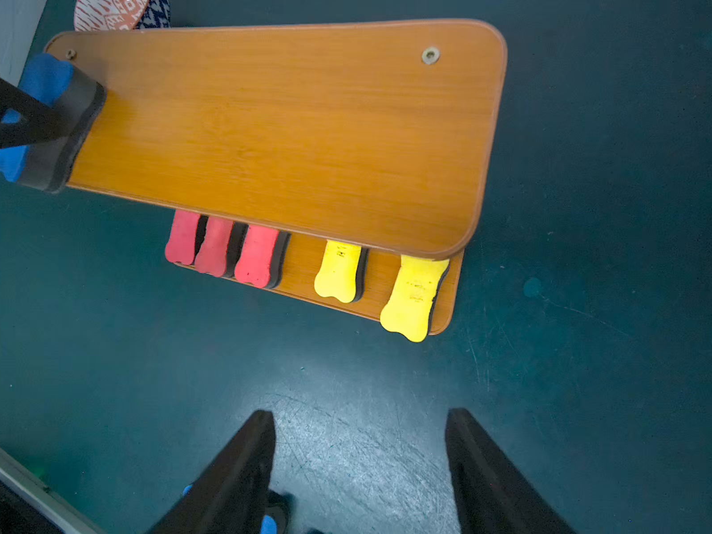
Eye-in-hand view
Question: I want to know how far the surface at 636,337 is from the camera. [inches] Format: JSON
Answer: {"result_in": 8.6}

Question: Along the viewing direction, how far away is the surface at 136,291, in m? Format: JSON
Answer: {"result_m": 0.337}

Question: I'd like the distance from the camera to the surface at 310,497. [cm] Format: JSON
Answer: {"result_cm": 25.8}

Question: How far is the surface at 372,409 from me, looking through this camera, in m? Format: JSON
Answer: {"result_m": 0.256}

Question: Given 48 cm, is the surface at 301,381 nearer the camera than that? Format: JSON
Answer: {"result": true}

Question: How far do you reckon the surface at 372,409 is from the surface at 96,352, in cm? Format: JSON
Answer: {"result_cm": 32.6}

